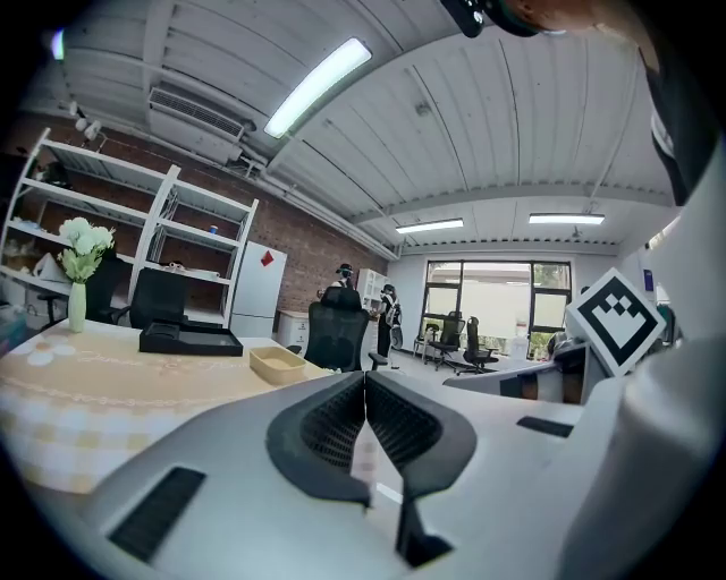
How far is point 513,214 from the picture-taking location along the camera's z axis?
2.16 meters

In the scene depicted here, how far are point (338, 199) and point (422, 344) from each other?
11.949ft

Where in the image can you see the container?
(276,365)

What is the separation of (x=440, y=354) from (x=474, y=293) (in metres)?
1.65

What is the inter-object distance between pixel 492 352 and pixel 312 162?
482.3cm

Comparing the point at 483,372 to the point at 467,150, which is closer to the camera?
the point at 467,150

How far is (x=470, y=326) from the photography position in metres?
2.63

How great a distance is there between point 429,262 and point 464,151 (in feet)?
10.32

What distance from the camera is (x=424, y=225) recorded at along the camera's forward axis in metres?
2.61

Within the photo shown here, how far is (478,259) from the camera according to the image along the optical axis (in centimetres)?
365.1

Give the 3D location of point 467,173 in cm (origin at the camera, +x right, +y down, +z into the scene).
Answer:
(134.6, -148.6, 173.3)

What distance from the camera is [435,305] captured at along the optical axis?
4.13 meters

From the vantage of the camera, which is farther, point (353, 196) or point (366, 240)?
point (366, 240)

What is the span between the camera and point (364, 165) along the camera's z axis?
200.5 cm

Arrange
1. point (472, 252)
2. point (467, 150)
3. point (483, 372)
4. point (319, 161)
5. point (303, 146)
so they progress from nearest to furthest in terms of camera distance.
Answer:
point (467, 150)
point (303, 146)
point (319, 161)
point (483, 372)
point (472, 252)

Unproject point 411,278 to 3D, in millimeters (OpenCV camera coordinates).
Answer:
(1310, -318, 4482)

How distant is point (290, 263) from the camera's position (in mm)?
2675

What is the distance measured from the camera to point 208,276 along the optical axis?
4.387 ft
